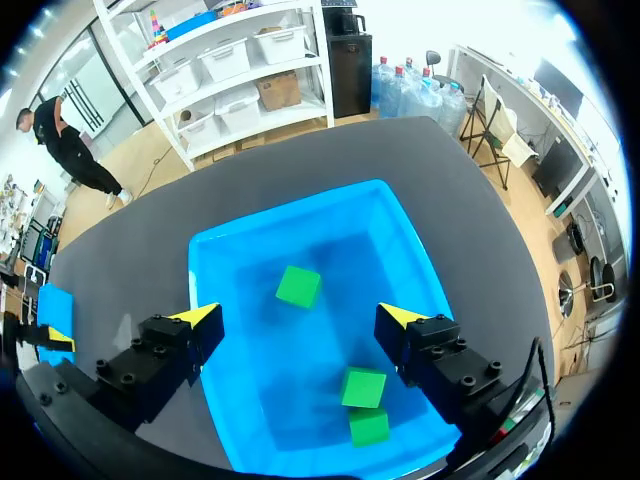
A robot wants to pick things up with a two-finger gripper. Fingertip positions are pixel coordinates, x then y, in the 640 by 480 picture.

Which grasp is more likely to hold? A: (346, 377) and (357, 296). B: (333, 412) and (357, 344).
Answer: B

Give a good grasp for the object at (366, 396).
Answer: [[331, 378], [389, 385]]

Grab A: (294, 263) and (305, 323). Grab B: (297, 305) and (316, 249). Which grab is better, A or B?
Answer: A

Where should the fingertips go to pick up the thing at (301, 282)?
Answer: [[277, 283], [330, 299]]

